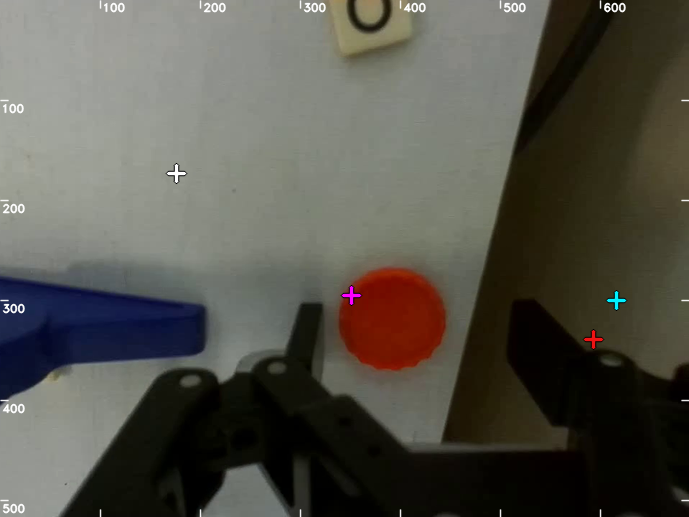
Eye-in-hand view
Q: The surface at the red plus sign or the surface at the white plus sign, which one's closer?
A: the surface at the white plus sign
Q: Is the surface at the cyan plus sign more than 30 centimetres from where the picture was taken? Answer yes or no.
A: no
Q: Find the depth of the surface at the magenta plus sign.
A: 16 centimetres
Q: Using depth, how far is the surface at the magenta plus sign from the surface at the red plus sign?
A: 11 centimetres
